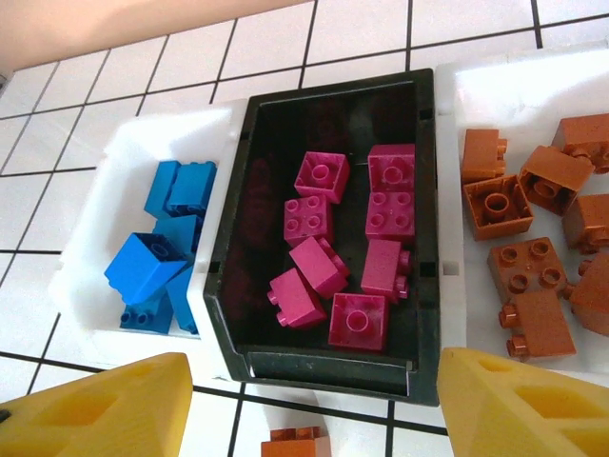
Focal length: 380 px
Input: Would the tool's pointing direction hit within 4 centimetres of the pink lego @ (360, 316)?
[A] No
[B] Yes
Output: [A] No
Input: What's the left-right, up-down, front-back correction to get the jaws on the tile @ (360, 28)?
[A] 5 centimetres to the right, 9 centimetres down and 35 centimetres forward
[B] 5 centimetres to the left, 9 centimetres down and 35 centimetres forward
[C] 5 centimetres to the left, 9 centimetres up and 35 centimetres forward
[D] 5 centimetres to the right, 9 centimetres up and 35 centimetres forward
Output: [D] 5 centimetres to the right, 9 centimetres up and 35 centimetres forward
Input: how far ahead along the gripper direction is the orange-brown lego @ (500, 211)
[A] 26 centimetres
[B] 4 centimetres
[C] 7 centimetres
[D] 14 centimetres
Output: [D] 14 centimetres
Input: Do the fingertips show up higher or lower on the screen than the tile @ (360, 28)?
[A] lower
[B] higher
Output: [A] lower
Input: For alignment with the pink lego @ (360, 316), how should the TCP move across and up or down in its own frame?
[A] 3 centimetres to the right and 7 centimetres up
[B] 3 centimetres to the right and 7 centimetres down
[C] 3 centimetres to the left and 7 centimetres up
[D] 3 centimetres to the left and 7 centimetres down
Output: [B] 3 centimetres to the right and 7 centimetres down
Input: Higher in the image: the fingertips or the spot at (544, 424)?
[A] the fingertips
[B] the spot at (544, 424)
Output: [A] the fingertips
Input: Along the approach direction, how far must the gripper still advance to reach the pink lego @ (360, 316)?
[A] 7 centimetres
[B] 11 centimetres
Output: [B] 11 centimetres
